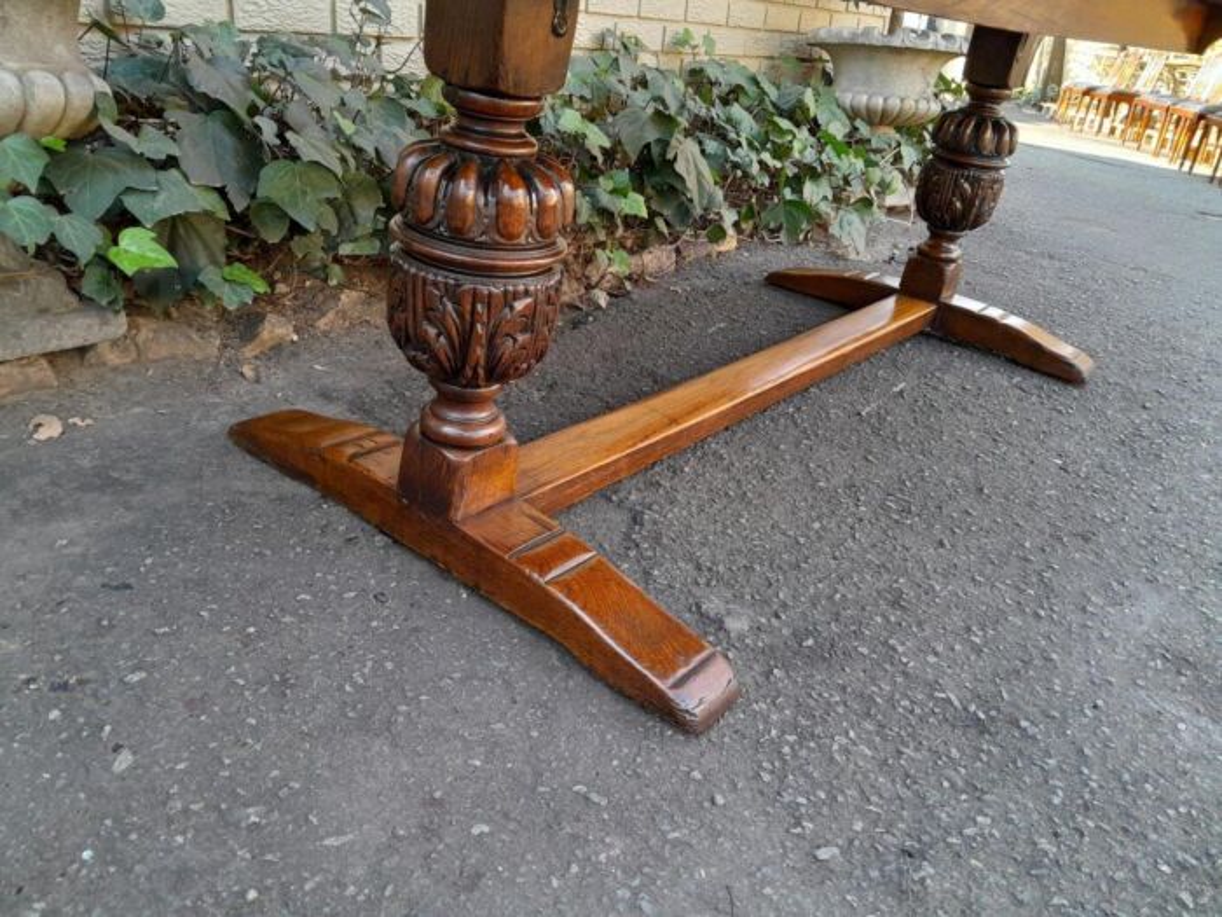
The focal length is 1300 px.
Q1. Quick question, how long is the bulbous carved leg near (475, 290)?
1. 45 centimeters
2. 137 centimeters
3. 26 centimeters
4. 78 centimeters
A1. 1.

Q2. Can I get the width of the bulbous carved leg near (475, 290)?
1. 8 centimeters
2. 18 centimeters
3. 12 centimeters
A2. 2.

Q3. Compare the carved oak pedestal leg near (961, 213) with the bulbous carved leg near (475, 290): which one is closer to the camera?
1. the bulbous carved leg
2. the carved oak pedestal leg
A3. 1.

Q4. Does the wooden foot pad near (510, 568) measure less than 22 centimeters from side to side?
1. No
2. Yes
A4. 2.

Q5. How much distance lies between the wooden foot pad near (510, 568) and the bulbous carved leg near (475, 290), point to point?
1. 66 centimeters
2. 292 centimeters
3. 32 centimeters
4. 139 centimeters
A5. 3.

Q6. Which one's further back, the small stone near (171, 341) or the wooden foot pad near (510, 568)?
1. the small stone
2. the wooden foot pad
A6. 1.

